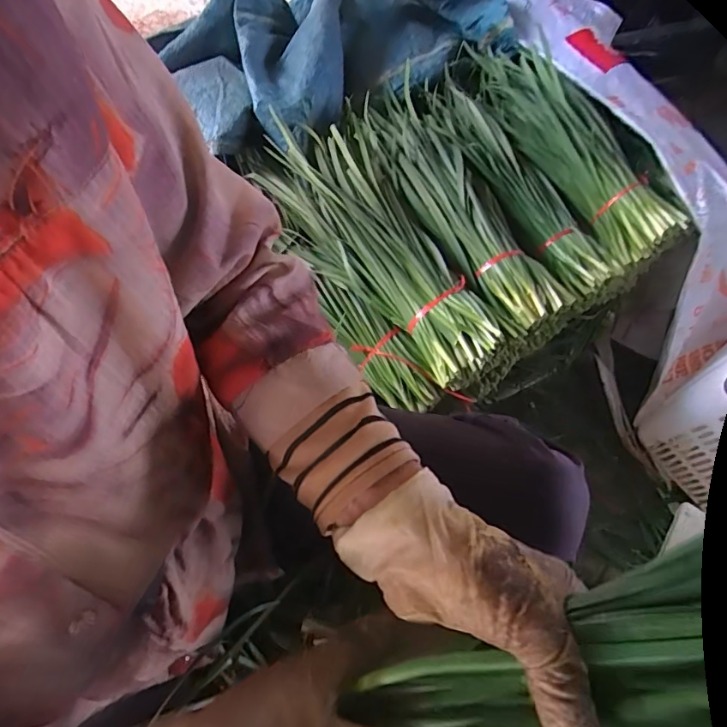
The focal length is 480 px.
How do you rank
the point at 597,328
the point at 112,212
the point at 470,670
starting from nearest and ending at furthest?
the point at 112,212 < the point at 470,670 < the point at 597,328

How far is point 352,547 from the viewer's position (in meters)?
0.225

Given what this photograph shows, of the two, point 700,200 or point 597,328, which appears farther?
point 597,328

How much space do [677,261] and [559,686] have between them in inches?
31.82

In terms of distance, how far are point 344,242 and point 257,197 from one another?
287 mm

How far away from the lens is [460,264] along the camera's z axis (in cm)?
57.1

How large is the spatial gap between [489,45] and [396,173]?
1.044 ft

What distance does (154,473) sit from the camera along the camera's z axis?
25.6cm

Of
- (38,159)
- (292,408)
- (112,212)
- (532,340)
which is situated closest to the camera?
(38,159)

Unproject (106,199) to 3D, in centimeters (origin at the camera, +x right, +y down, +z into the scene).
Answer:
(-9.8, -6.3, 18.4)

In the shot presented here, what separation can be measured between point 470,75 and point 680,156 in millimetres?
314

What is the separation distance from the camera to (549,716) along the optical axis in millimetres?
188

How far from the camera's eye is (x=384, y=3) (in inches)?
31.77

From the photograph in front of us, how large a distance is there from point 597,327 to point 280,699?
29.35 inches

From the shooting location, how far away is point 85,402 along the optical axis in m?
0.212

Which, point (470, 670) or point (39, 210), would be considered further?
point (470, 670)

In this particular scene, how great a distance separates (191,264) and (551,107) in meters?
0.640

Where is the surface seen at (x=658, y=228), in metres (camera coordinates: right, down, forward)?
(0.373, -0.170, 0.608)

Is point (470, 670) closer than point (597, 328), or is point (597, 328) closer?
point (470, 670)

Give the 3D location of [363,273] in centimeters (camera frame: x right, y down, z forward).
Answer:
(-0.1, -10.7, 57.2)

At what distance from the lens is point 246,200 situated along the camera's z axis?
309mm

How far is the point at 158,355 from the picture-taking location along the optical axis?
23.7 cm

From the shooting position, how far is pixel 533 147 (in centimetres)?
69.6
